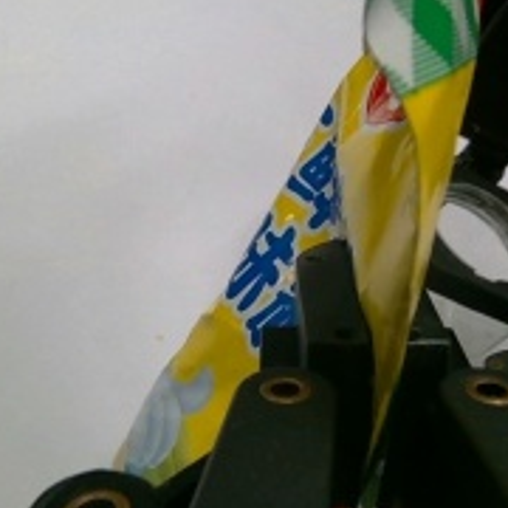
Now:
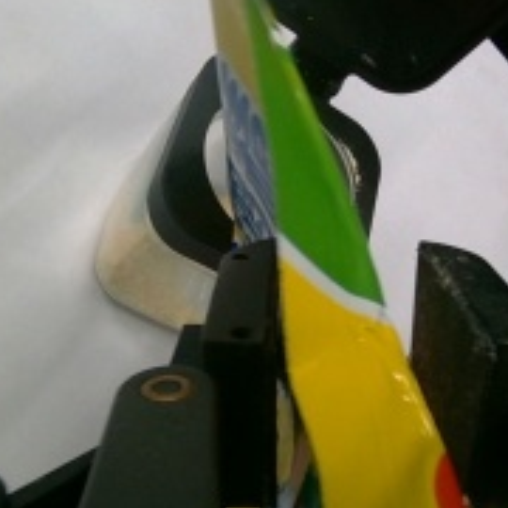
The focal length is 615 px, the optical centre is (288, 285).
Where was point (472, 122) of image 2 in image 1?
out of view
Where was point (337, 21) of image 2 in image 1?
[497, 128]
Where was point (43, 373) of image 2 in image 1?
hidden
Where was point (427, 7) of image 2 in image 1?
out of view
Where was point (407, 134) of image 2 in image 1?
out of view
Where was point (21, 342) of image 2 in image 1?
hidden
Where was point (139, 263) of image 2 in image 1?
hidden
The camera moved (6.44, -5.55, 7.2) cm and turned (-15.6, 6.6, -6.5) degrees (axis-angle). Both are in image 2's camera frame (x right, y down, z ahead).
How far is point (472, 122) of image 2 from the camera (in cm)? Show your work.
In image 1: out of view, so can't triangulate
Depth ≈ 39.7 cm
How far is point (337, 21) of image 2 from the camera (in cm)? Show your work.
In image 1: (497, 128)
Lens distortion: small
Without the rotation = (497, 128) rotated by (15.6, -6.6, 6.5) degrees = (466, -35)
Shift in x = 466 - 337 = 129 px
Pixels from centre = 466 - 288 = 178 px
Depth = (focal length × move right - pixels from centre × move ahead) / shift = (615 × 6.44 - 178 × 7.2) / 129 = (3960.6 - 1281.6) / 129 = 2679 / 129 = 20.8 cm
